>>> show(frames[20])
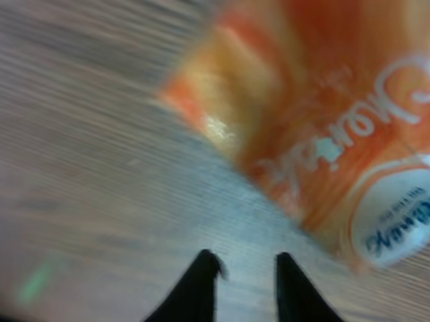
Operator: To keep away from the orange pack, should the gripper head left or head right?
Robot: left
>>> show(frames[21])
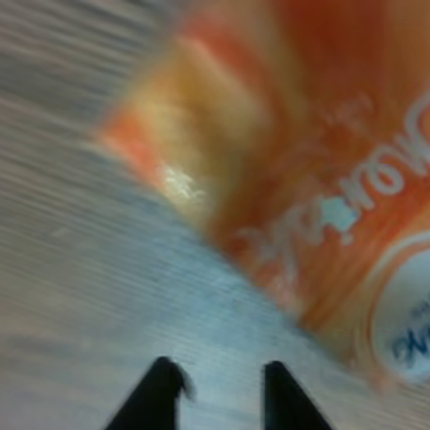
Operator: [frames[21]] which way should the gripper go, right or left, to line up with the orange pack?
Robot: right
